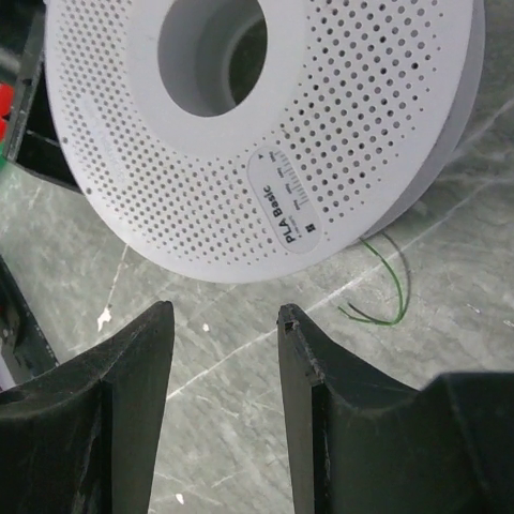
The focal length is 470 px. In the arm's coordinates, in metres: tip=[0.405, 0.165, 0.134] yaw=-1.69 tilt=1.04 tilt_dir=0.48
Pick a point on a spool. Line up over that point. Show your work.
Spool: pixel (259, 117)
Going straight down, the gripper lands at: (402, 278)
Error right in the picture ≈ -0.022 m
Error up in the picture ≈ 0.071 m
Picture right, in the arm's axes = (cos(yaw), sin(yaw)) = (cos(-1.69), sin(-1.69)) = (-0.119, -0.993)
Picture up, in the arm's axes = (-sin(yaw), cos(yaw)) = (0.993, -0.119)
Move = error right × picture right + error up × picture up = -0.022 × (-0.119, -0.993) + 0.071 × (0.993, -0.119) = (0.073, 0.013) m
Target = tip + move = (0.405, 0.165) + (0.073, 0.013) = (0.478, 0.178) m
Distance to move = √(0.073² + 0.013²) = 0.074 m
Lined up to begin with (within 0.02 m)? 0.074 ≥ 0.02, so no
